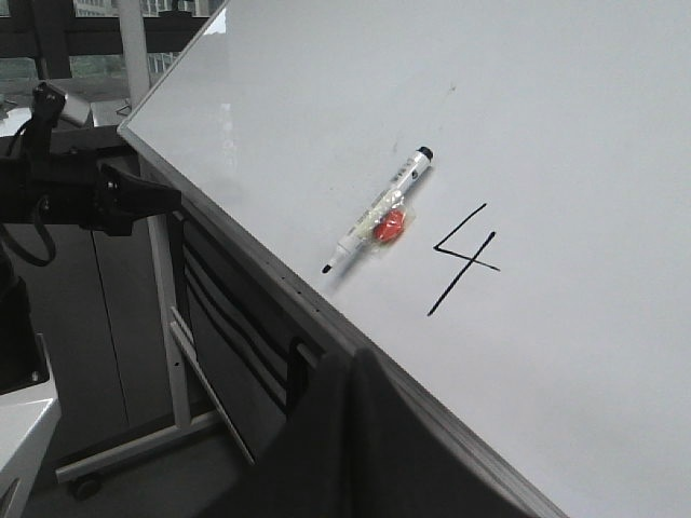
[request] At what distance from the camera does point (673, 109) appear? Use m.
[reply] 0.34 metres
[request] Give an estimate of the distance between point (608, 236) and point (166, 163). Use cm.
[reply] 61 centimetres
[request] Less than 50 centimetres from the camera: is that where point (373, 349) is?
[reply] Yes
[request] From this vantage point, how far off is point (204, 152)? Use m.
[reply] 0.71 metres
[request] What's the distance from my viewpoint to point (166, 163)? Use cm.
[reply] 76 centimetres
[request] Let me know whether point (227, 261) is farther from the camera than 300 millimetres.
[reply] Yes
